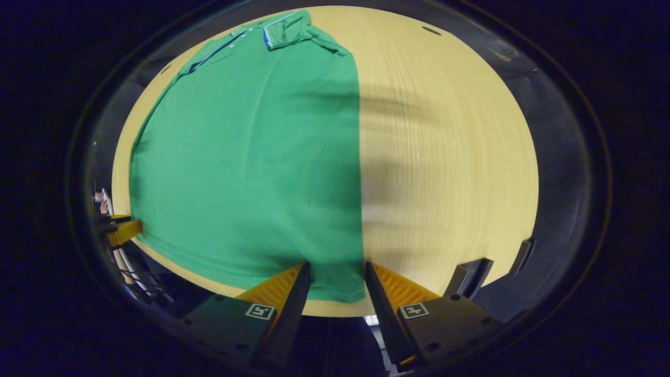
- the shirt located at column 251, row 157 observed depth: 12.7 cm
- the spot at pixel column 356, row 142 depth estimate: 12.9 cm
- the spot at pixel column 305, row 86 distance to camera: 12.7 cm
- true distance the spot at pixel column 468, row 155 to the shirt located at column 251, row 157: 21.0 cm
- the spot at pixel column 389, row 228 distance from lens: 13.1 cm
